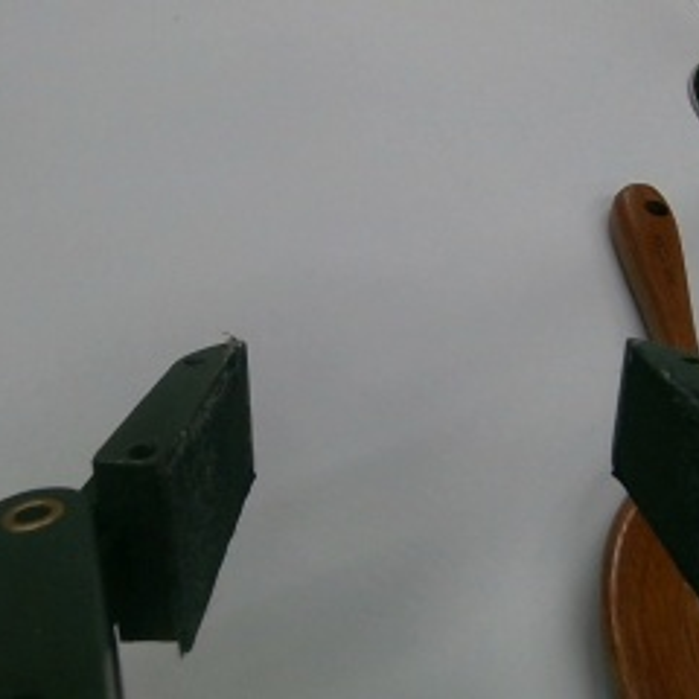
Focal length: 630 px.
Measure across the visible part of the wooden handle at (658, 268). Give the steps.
Physical span ≈ 1.8 cm
Opposite edges: (628, 275), (682, 264)
Span in the image = sqrt((682 - 628)^2 + (275 - 264)^2) = 55 px
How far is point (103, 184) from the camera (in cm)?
23.5
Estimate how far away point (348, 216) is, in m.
0.237
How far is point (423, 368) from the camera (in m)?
0.197
